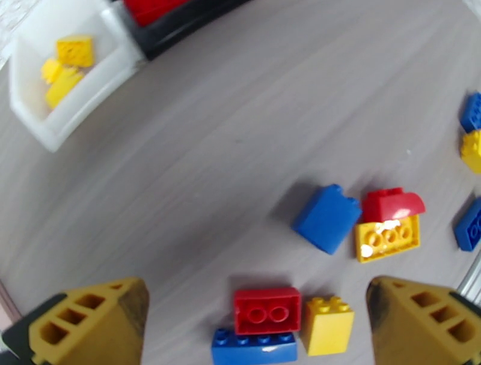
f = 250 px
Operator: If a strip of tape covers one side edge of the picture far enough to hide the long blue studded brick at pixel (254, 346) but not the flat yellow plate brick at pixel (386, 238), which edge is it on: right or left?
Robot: left
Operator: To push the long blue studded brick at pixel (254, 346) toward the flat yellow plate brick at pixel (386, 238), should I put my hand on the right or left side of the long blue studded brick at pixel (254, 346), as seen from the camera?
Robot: left
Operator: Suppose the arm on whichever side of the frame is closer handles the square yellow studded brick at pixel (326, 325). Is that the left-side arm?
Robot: no
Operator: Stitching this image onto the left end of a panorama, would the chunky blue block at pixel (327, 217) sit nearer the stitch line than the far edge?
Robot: yes
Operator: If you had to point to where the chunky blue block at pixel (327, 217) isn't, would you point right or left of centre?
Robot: left
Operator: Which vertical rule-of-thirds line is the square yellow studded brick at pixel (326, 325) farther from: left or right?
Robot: left
